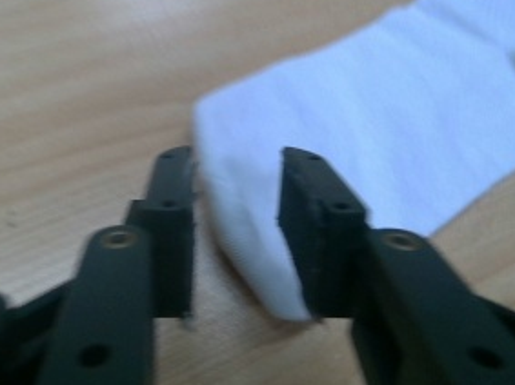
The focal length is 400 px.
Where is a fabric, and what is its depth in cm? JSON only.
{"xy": [450, 93], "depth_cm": 15.5}
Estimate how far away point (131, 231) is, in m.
0.077
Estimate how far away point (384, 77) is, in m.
0.158
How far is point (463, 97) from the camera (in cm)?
15.4
